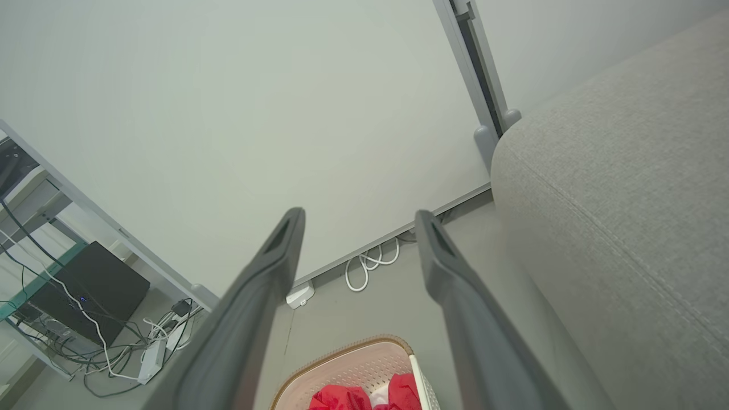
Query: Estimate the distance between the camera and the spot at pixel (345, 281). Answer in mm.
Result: about 877 mm
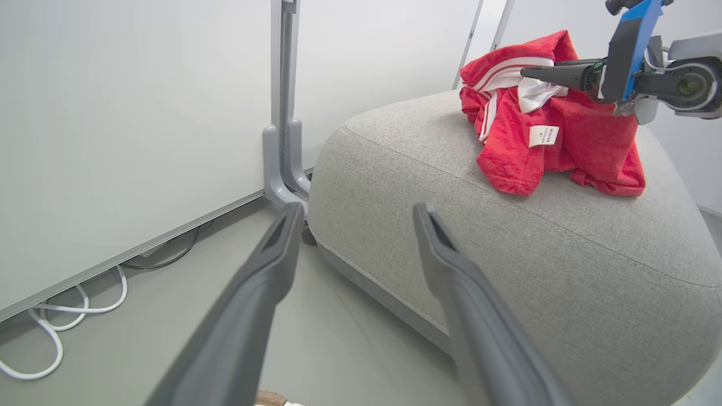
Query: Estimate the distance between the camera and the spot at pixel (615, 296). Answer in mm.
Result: about 281 mm
